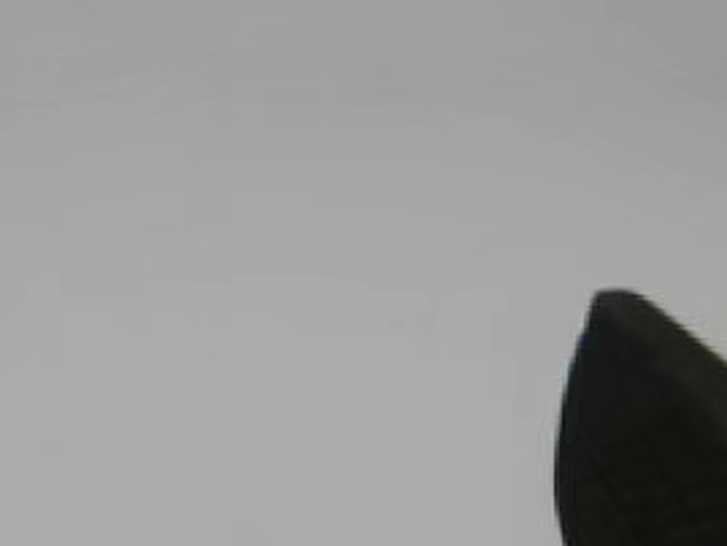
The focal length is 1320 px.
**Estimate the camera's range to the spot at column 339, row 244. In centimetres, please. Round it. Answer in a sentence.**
The spot at column 339, row 244 lies at roughly 40 centimeters from the camera.

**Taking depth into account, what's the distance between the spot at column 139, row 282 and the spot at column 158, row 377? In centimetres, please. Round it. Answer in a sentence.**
Measured point to point, the spot at column 139, row 282 and the spot at column 158, row 377 are 3 centimeters apart.

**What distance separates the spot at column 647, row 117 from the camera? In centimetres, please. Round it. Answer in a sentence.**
The spot at column 647, row 117 appears at a camera distance of 42 centimeters.

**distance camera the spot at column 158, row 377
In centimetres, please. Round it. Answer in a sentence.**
The image puts the spot at column 158, row 377 at a depth of 38 centimeters.

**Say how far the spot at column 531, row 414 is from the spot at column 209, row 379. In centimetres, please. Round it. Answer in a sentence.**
Taking depth into account, the spot at column 531, row 414 and the spot at column 209, row 379 are 9 centimeters apart.

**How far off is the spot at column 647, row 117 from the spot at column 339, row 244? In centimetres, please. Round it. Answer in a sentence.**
Measured point to point, the spot at column 339, row 244 and the spot at column 647, row 117 are 11 centimeters apart.

